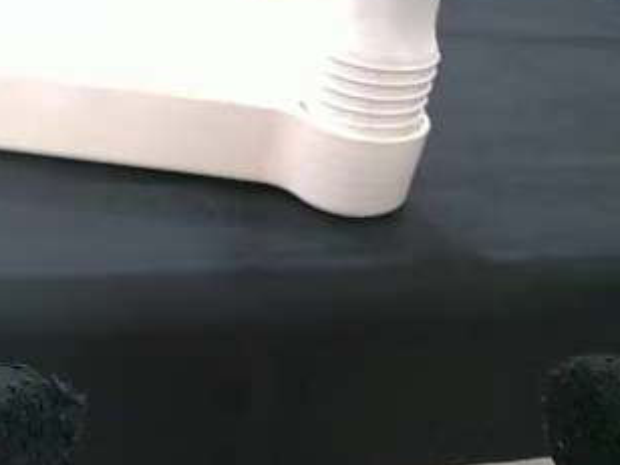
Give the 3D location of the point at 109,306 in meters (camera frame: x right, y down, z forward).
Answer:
(-0.064, 0.024, 0.255)

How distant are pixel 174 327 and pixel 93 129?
0.091 meters

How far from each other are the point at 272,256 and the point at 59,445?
0.186 metres

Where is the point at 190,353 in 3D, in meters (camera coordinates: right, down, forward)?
(-0.040, 0.040, 0.266)

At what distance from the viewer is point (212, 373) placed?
0.895ft

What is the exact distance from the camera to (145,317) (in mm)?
258

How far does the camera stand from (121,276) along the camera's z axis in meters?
0.259

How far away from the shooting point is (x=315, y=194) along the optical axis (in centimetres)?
30.7

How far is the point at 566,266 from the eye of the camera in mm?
314

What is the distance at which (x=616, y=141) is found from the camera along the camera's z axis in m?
0.427

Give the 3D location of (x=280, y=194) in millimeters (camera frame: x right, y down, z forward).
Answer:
(-12, -14, 316)

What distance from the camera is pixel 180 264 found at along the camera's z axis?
0.880 feet

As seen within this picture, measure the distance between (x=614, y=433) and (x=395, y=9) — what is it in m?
0.211

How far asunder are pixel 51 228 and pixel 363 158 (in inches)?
4.39

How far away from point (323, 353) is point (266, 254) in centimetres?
4.0

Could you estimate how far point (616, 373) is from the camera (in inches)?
3.68

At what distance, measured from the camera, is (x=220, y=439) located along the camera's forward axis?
286mm

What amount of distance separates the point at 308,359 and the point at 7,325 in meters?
0.102
